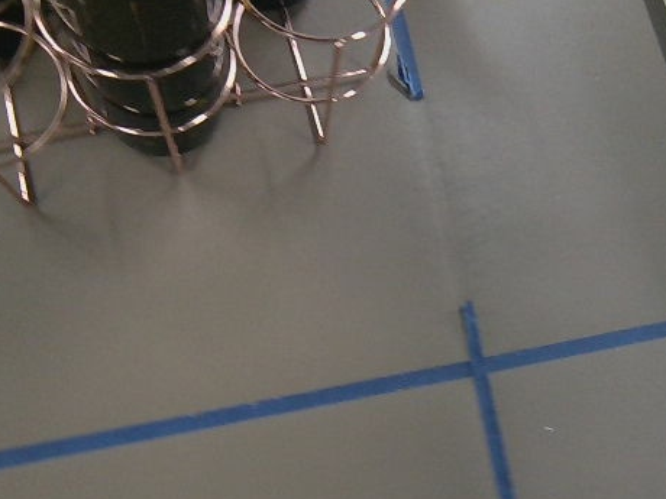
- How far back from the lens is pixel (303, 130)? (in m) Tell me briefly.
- I'd say 0.425 meters.
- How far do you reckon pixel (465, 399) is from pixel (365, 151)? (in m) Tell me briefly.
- Straight line: 0.164 meters.
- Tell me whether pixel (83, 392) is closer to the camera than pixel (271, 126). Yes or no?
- yes
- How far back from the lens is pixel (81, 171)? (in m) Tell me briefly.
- About 0.402 meters.
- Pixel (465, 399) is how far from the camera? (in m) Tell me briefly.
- Roughly 0.388 meters from the viewpoint.
